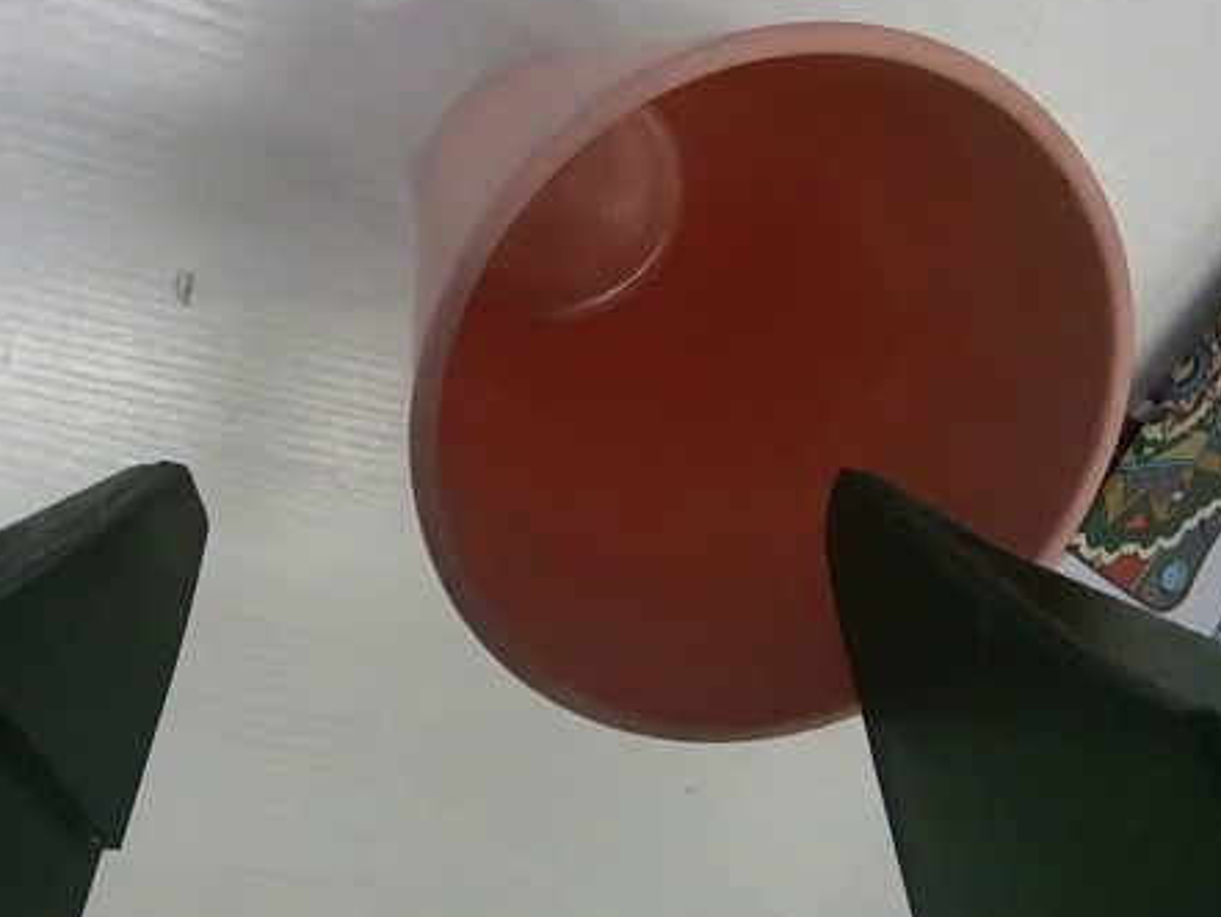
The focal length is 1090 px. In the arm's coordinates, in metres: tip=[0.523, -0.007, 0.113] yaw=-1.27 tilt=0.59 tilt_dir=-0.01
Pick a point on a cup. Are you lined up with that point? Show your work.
Cup: pixel (761, 261)
Going straight down, the gripper lands at: (492, 439)
Gap right in the image ≈ 0.057 m
Gap up in the image ≈ 0.017 m
Image right, in the arm's axes = (cos(yaw), sin(yaw)) = (cos(-1.27), sin(-1.27)) = (0.296, -0.955)
Image up, in the arm's axes = (-sin(yaw), cos(yaw)) = (0.955, 0.296)
Move = gap right × image right + gap up × image up = 0.057 × (0.296, -0.955) + 0.017 × (0.955, 0.296) = (0.033, -0.049) m
Target = tip + move = (0.523, -0.007) + (0.033, -0.049) = (0.556, -0.056) m
Distance to move = √(0.033² + (-0.049)²) = 0.059 m
Lined up (within 0.02 m)? 0.059 ≥ 0.02, so no
